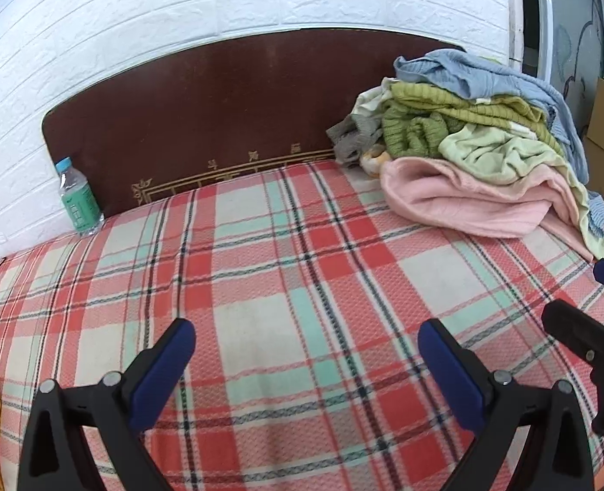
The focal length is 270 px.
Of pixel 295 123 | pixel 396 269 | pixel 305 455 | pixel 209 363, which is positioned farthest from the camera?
pixel 295 123

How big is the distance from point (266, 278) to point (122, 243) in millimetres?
244

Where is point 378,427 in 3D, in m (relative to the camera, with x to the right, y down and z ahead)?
(0.058, 0.139, 0.164)

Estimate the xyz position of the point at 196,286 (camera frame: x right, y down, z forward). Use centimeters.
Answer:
(-11.9, 4.6, 28.5)

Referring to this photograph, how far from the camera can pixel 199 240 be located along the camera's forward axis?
1.115 ft

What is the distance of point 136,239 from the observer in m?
0.347

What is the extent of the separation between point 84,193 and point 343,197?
439mm

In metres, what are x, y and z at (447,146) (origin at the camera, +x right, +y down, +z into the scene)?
(0.198, -0.137, 0.310)

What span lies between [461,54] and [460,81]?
0.164 feet

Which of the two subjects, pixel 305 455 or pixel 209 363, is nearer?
pixel 305 455

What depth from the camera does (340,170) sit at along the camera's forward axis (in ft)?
1.417

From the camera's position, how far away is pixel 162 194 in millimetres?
411

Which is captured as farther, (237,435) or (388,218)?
(388,218)

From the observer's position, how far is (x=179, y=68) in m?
0.298

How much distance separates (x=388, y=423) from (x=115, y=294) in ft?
1.063

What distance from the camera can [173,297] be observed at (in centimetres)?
26.9

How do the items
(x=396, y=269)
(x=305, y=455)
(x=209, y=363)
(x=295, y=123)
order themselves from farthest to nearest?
(x=295, y=123)
(x=396, y=269)
(x=209, y=363)
(x=305, y=455)

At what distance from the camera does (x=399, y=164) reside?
330 mm

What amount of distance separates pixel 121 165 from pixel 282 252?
0.305m

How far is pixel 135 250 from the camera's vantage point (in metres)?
0.329

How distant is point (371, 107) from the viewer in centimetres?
37.1

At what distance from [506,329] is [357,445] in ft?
0.590

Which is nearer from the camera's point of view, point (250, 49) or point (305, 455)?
point (305, 455)
